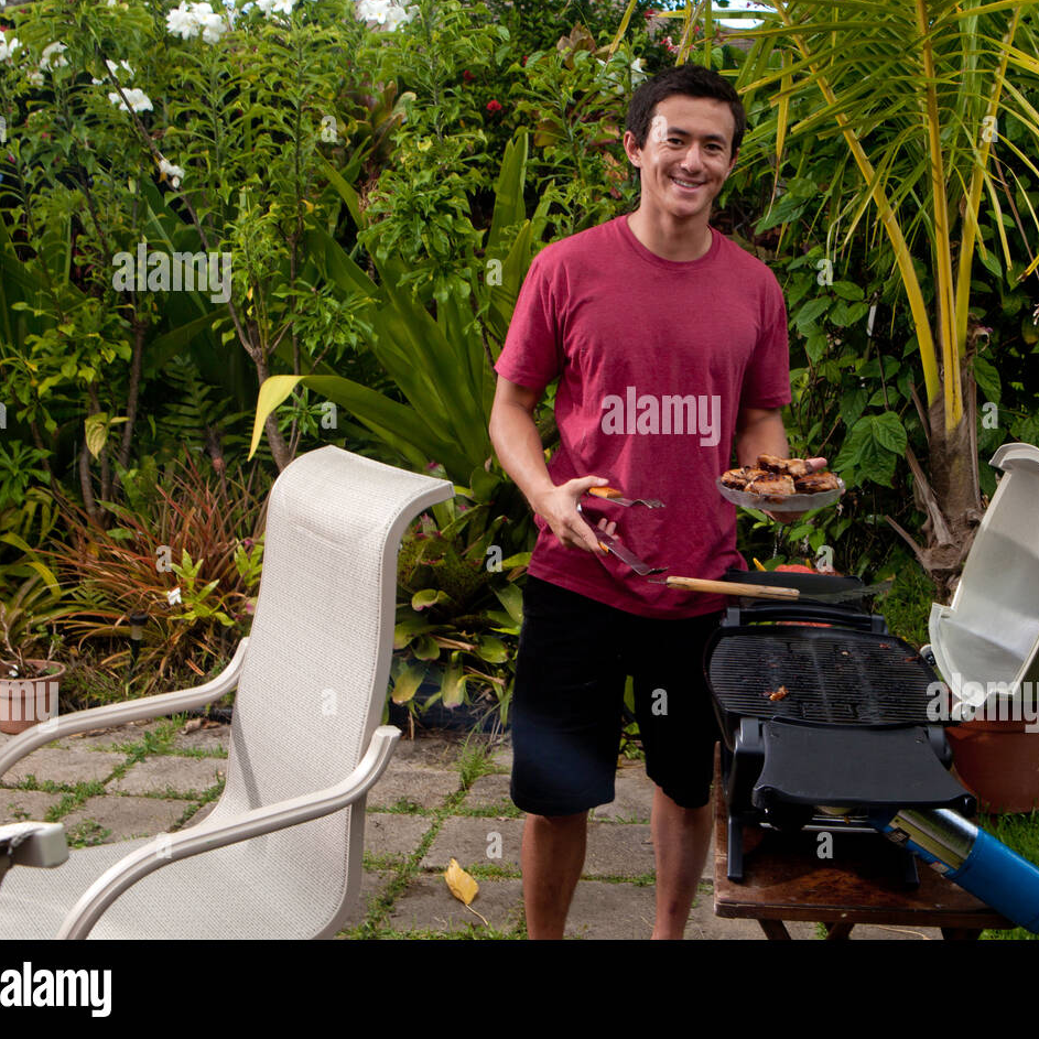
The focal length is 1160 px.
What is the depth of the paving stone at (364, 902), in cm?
304.9
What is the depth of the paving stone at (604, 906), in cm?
298.6
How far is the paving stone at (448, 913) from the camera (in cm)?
297.7
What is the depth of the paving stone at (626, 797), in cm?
366.2
